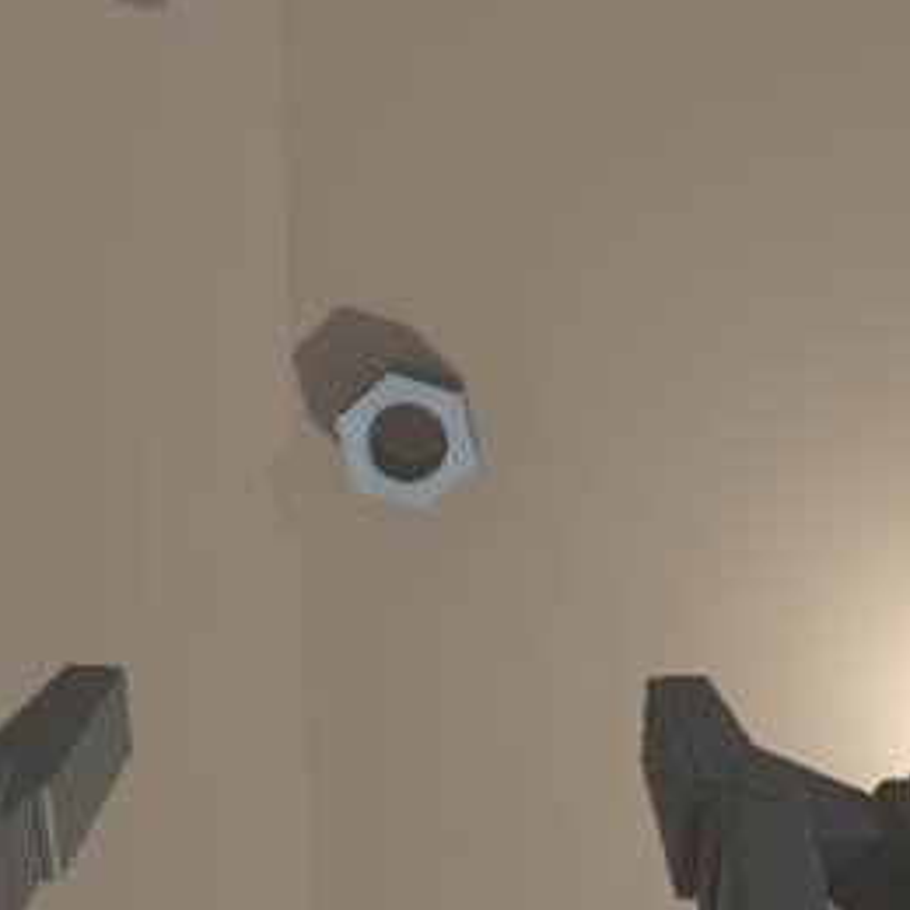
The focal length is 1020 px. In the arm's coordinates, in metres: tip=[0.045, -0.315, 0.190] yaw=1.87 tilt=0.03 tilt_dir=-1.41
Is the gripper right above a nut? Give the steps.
Nut: at (400, 470)
Where the gripper would land: (442, 445)
Error right in the image ≈ -0.008 m
Error up in the image ≈ -0.004 m
Image right, in the arm's axes = (cos(yaw), sin(yaw)) = (cos(1.87), sin(1.87)) = (-0.295, 0.956)
Image up, in the arm's axes = (-sin(yaw), cos(yaw)) = (-0.956, -0.295)
Move = error right × image right + error up × image up = -0.008 × (-0.295, 0.956) + (-0.004) × (-0.956, -0.295) = (0.006, -0.006) m
Target = tip + move = (0.045, -0.315) + (0.006, -0.006) = (0.051, -0.321) m
Length of the move = √(0.006² + (-0.006)²) = 0.008 m
Lined up (within 0.02 m)? 0.008 < 0.02, so yes
